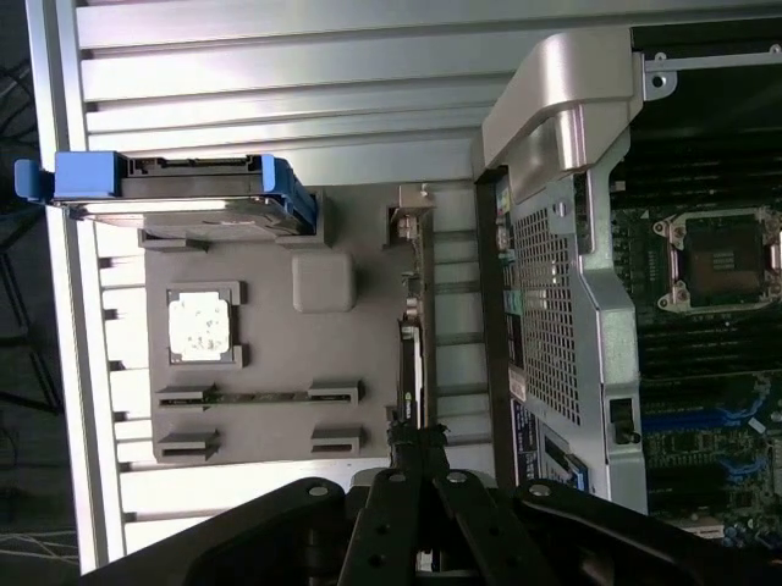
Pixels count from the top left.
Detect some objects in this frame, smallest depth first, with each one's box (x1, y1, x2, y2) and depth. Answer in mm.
1. gray rounded square block: [292, 250, 356, 314]; 225 mm
2. gray fixture plate: [144, 186, 413, 464]; 366 mm

